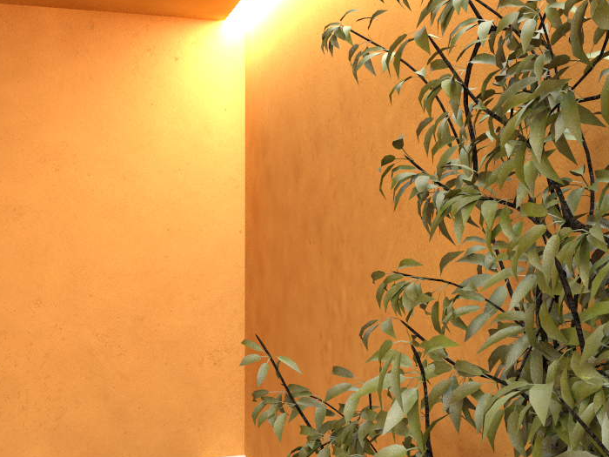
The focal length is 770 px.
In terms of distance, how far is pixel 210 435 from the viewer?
181 inches

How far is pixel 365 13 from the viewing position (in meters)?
2.70

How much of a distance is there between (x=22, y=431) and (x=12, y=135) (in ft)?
5.38

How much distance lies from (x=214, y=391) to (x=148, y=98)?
176cm

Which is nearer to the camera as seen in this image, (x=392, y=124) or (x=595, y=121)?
(x=595, y=121)

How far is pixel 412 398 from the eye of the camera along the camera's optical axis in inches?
42.3

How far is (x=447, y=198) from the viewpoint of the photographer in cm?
141

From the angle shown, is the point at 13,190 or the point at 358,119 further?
the point at 13,190

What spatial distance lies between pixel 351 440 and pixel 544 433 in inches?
22.7

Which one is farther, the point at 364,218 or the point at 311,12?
the point at 311,12

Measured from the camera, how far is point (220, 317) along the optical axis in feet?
15.1

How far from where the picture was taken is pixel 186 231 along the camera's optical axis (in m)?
4.54

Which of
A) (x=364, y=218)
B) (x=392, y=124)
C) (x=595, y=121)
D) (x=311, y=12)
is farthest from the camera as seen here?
(x=311, y=12)

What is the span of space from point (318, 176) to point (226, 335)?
172cm

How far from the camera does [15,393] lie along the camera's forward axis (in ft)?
14.1

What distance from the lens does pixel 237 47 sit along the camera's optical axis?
460 cm

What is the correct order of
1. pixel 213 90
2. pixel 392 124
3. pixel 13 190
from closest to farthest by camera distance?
1. pixel 392 124
2. pixel 13 190
3. pixel 213 90

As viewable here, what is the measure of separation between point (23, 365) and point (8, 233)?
28.9 inches

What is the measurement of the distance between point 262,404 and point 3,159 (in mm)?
2948

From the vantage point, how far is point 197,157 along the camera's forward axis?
14.9ft

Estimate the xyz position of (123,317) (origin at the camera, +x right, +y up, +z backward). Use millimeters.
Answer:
(-1038, -510, -4446)

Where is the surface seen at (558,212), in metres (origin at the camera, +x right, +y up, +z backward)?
(0.44, 0.03, -1.32)

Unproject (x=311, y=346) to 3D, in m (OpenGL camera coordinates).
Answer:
(0.03, -0.51, -3.35)
